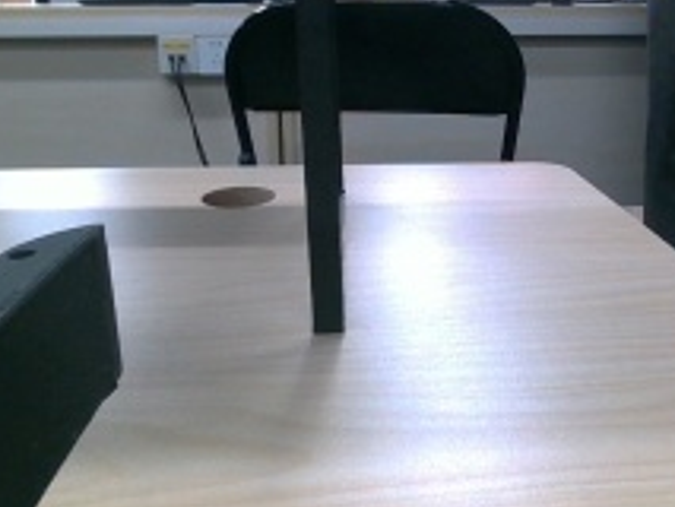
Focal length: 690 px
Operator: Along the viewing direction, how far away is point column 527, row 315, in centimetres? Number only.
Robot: 32.1
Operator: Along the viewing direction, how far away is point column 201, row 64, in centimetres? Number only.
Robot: 147.2
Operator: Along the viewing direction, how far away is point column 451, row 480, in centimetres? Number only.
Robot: 21.9
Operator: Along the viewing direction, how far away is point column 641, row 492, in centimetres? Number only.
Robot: 21.0
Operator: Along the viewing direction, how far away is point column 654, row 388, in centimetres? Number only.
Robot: 26.1
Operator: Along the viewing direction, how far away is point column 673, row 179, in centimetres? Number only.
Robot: 123.1
